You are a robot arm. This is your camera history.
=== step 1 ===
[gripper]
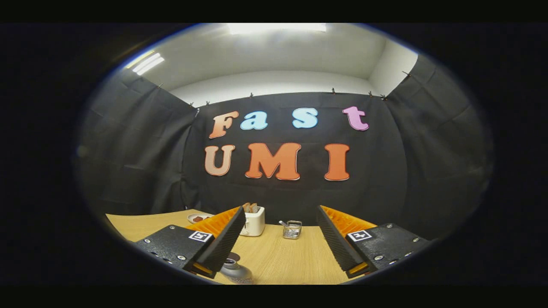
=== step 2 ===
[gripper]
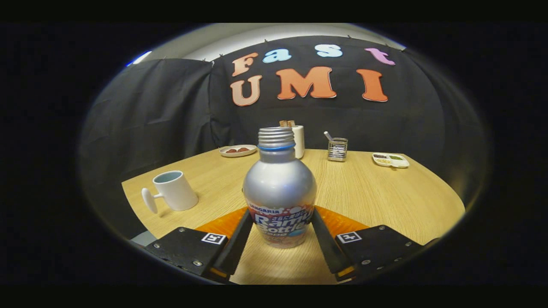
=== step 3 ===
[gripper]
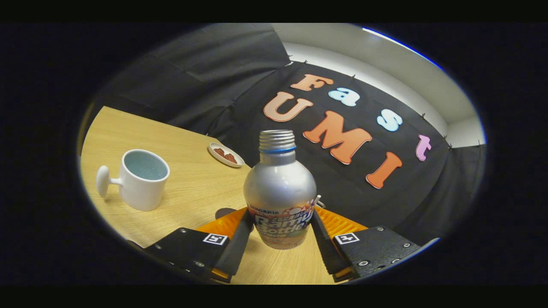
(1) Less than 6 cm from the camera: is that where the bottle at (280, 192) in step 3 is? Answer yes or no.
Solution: No
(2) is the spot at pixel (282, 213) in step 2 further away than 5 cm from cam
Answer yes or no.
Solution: Yes
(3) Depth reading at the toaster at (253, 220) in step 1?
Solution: Roughly 57.9 cm
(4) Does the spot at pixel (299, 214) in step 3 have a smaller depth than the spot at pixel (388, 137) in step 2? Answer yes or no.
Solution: Yes
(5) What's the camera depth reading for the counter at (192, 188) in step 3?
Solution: Roughly 30.7 cm
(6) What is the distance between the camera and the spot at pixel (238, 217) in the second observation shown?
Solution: Roughly 12.1 cm
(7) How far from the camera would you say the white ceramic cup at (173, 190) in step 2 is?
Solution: Roughly 22.6 cm
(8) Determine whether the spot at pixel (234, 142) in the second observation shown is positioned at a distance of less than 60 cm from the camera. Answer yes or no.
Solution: No
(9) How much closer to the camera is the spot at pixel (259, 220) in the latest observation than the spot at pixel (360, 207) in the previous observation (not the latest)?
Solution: 14.2 cm
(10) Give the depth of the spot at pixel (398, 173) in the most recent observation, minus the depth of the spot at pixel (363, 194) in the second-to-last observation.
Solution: 32.9 cm
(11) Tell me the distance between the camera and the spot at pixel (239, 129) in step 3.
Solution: Roughly 102.0 cm
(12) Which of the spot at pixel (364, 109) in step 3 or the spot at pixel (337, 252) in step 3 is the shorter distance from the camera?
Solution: The spot at pixel (337, 252) in step 3
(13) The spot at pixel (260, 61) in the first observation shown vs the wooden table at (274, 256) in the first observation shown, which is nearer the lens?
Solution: The wooden table at (274, 256) in the first observation shown
